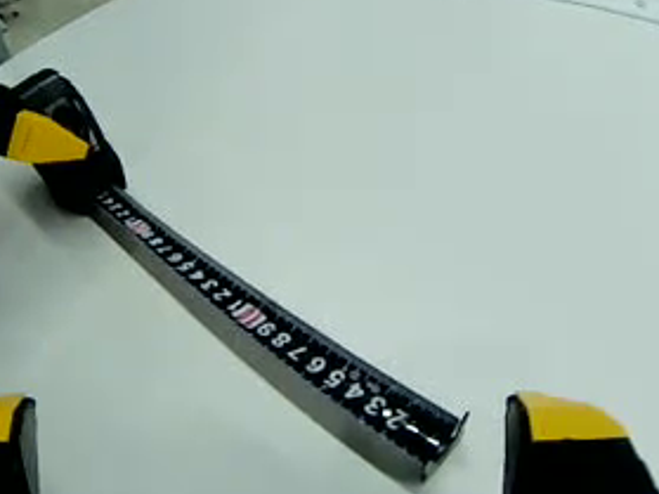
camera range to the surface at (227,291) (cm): 23.0
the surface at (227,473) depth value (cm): 18.0
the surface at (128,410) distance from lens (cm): 20.2
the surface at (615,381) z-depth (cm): 17.9
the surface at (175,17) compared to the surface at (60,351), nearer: surface at (60,351)
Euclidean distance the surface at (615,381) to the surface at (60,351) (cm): 25.9
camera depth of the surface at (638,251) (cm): 21.7
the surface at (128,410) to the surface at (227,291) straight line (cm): 7.2
